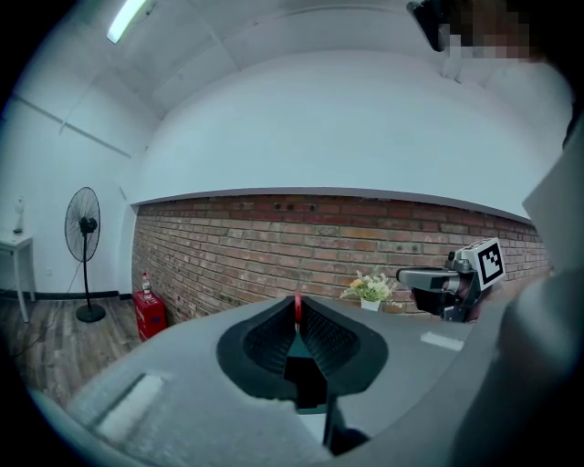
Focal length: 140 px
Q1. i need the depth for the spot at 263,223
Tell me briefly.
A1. About 0.771 metres.

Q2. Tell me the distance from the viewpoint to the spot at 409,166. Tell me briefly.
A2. Close to 0.473 metres.

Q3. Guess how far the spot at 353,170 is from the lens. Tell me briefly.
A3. About 0.538 metres from the camera.

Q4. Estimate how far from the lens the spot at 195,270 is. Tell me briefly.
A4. Approximately 0.865 metres.

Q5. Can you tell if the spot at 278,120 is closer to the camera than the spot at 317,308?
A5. No

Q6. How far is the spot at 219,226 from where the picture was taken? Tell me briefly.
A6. Depth: 0.853 metres.

